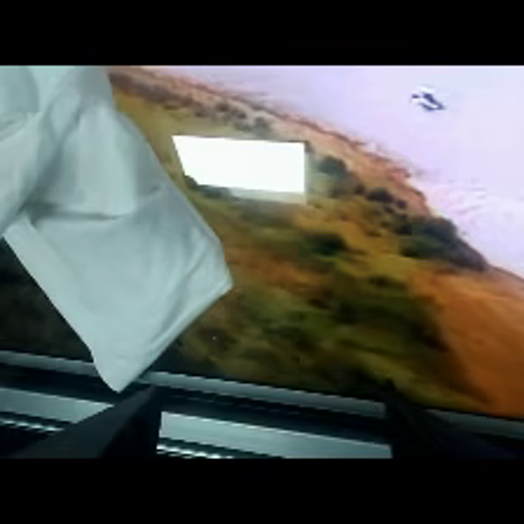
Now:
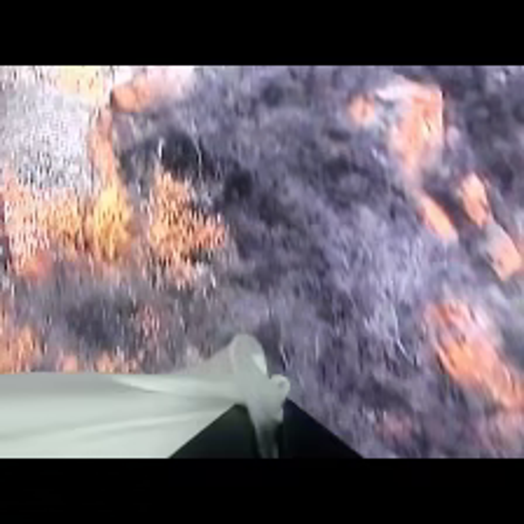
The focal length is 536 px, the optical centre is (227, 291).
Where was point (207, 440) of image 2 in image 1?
on the gripper
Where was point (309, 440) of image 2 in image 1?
on the gripper
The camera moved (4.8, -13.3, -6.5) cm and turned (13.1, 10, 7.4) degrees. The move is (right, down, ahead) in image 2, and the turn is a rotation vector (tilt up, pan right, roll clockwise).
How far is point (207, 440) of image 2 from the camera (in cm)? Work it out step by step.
In image 1: it moves with the camera, so can't triangulate
Depth by eye ≈ 12.0 cm
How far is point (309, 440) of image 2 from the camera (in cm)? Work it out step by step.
In image 1: it moves with the camera, so can't triangulate
Depth by eye ≈ 12.1 cm
